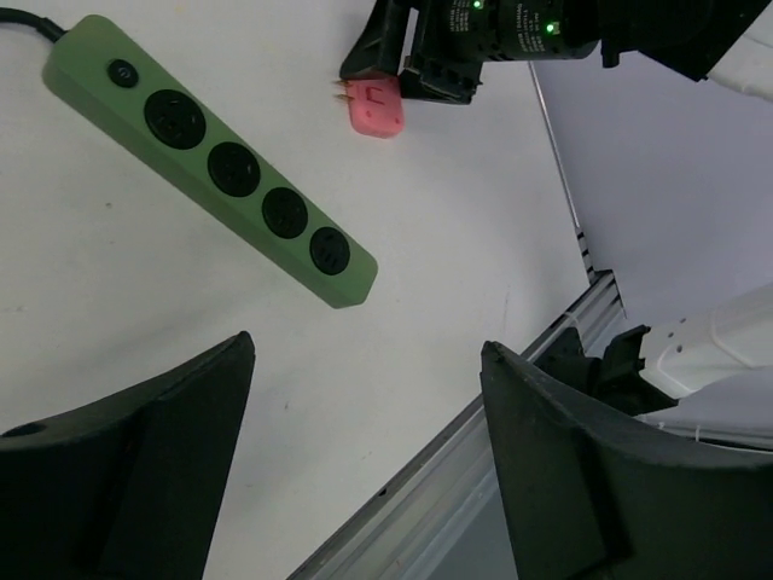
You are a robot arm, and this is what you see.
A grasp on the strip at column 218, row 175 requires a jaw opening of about 5cm.
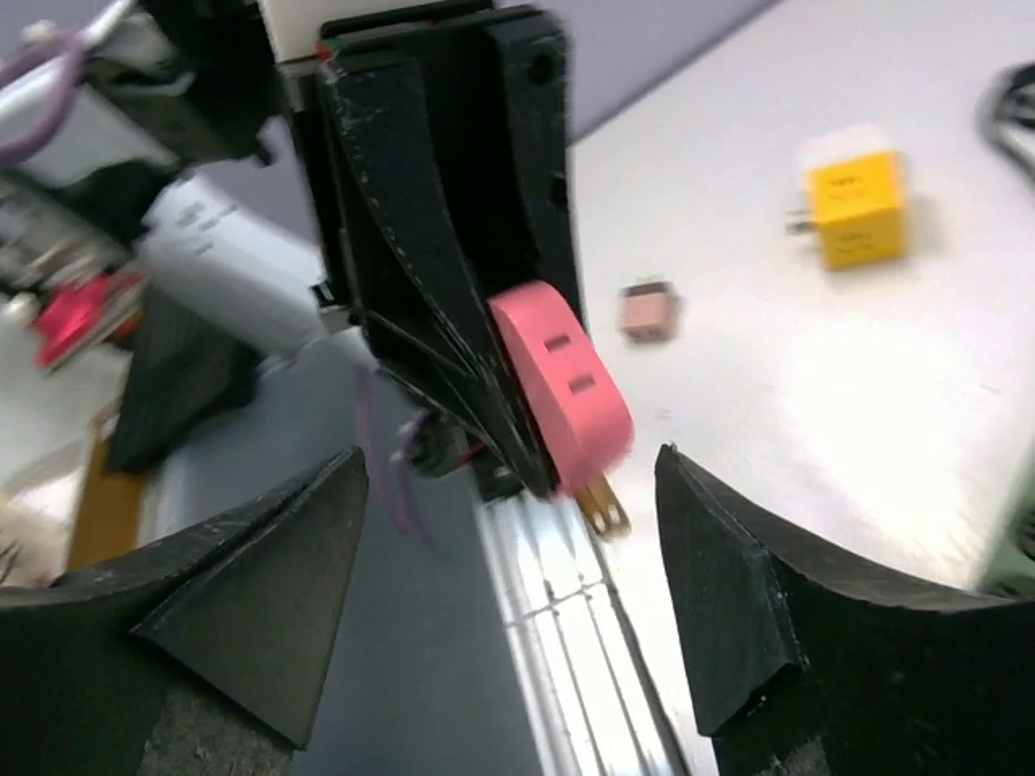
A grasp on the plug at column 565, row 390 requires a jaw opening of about 2cm.
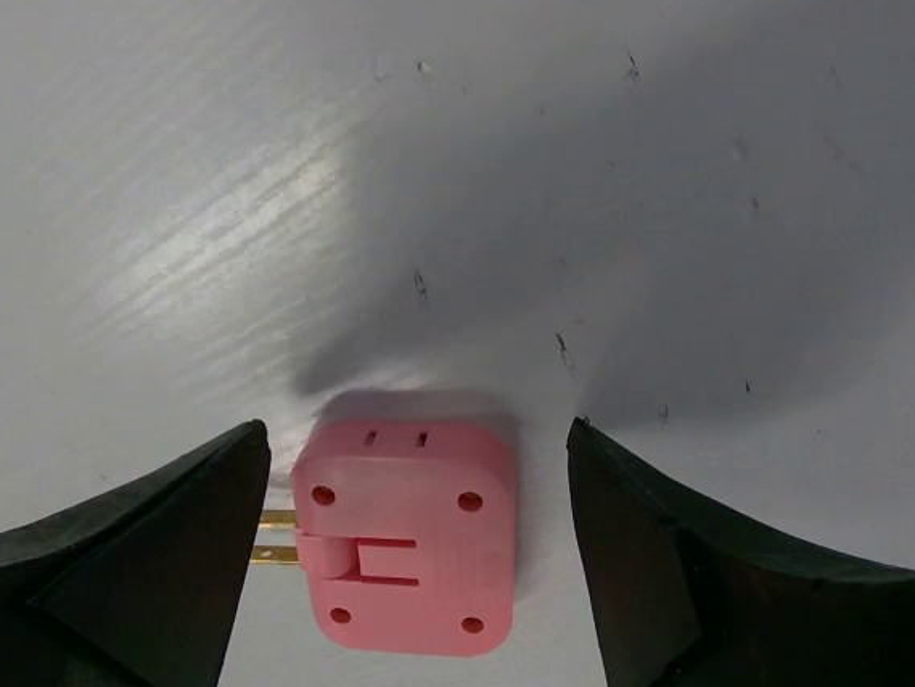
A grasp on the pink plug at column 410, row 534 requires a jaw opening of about 6cm.
